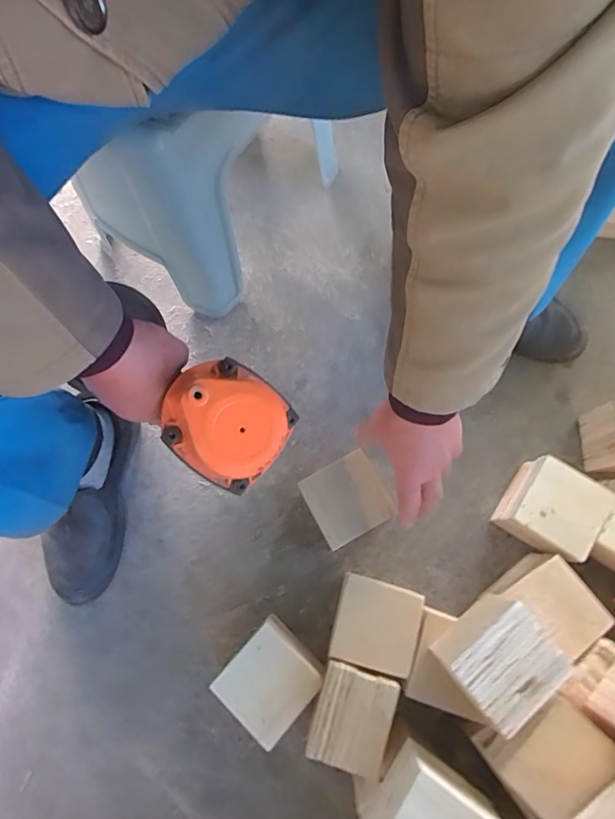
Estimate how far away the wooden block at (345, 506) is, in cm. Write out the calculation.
Edges: (313, 518), (384, 480)
True size ≈ 10.5 cm
Size in the image = √((384 − 313)² + (518 − 480)²) = 81 px
Focal length ≈ 460 px
Depth = focal length × true size ÷ size in the image = 460 × 10.5 ÷ 81 = 59.6 cm
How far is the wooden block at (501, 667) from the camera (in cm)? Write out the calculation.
Edges: (459, 618), (543, 706)
True size ≈ 12.6 cm
Size in the image = √((543 − 459)² + (706 − 618)²) = 122 px
Depth = focal length × true size ÷ size in the image = 460 × 12.6 ÷ 122 = 47.5 cm
